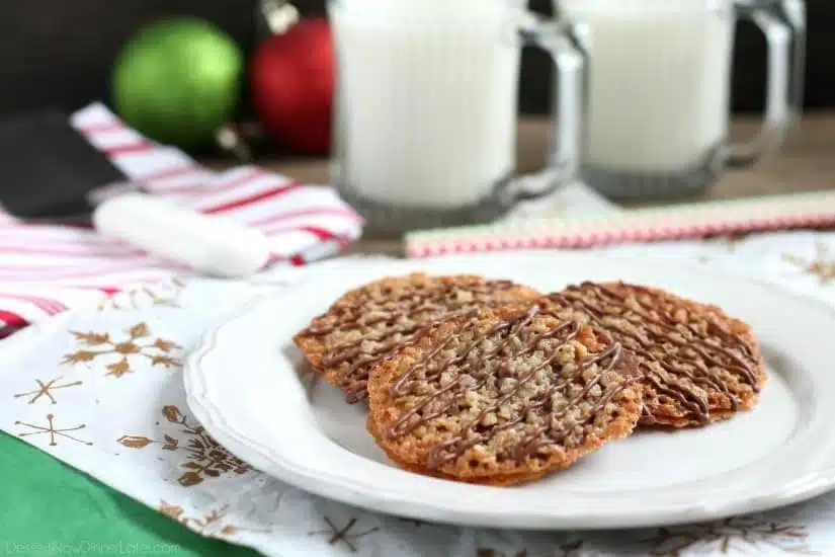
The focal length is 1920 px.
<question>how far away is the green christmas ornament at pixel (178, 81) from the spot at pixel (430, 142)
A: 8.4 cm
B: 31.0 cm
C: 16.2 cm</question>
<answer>C</answer>
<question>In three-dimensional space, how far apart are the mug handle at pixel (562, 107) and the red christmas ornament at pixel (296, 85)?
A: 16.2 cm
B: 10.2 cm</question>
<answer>A</answer>
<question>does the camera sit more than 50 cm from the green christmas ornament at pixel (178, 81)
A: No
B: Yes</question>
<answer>B</answer>
